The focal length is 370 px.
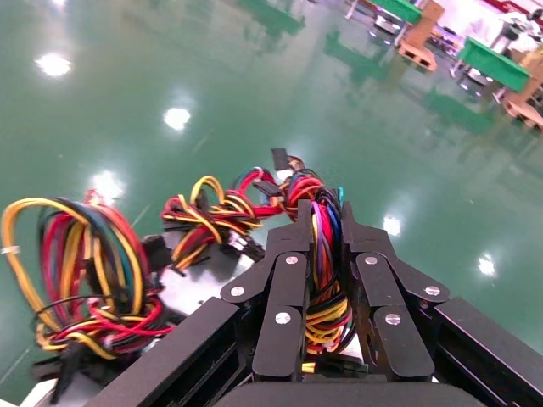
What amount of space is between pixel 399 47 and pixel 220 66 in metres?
3.819

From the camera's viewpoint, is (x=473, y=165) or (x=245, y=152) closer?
(x=245, y=152)

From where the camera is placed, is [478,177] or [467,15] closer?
[478,177]

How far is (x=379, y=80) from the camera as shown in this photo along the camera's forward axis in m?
4.072

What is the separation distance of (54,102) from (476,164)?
3355mm

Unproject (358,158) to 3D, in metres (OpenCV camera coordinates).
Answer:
(0.617, -0.320, 2.580)

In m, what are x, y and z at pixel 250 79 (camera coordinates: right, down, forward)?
(-0.145, -0.900, 2.707)

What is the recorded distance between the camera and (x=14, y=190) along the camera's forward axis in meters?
1.400

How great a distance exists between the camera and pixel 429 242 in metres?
2.222

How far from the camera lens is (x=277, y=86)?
110.94 inches

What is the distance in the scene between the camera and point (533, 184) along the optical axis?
138.89 inches

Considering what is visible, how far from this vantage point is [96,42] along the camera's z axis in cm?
226.5

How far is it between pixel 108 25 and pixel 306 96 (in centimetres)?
143.4

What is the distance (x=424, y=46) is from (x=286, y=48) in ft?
11.568

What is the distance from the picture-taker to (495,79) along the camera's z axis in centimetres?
567.7

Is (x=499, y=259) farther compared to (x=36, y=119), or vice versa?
(x=499, y=259)

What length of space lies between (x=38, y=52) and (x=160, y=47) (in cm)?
75.1

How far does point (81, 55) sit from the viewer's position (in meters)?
2.119

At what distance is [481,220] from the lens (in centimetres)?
263.0

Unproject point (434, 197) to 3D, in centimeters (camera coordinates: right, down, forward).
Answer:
(119.7, -4.6, 262.2)

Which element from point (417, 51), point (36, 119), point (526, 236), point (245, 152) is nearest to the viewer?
point (36, 119)

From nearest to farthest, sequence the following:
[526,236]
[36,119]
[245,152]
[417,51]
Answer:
1. [36,119]
2. [245,152]
3. [526,236]
4. [417,51]

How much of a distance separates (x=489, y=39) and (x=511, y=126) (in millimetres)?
2137
